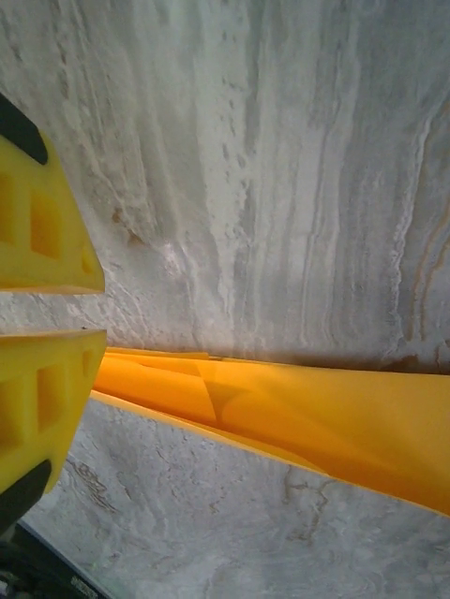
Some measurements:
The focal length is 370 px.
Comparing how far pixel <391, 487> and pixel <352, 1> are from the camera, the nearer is pixel <352, 1>.
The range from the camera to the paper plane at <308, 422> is 13 centimetres.
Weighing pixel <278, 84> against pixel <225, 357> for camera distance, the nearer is pixel <278, 84>.
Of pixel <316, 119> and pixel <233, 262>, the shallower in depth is pixel <316, 119>.
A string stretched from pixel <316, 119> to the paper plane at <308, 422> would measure 10 centimetres.
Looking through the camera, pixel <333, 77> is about 7 centimetres away.
